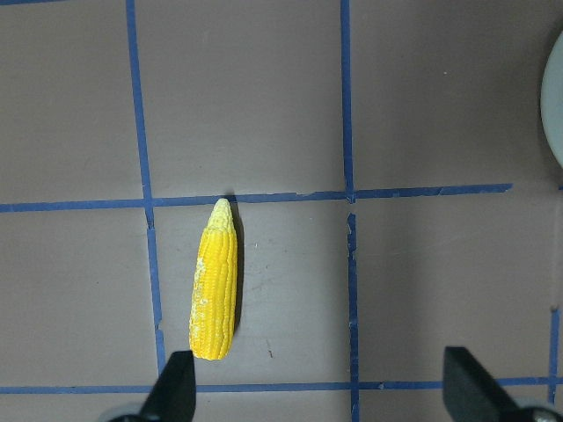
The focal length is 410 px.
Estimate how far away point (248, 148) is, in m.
0.471
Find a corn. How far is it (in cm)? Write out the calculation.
Pixel: (214, 296)
Edge pixels: (209, 359), (220, 199)
Span in the image = √((220 − 209)² + (359 − 199)²) = 160 px
Physical span ≈ 17.9 cm
Distance from the camera = focal length × physical span ÷ span in the image = 410 × 17.9 ÷ 160 = 45.9 cm
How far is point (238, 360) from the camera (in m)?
0.509
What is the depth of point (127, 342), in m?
0.511
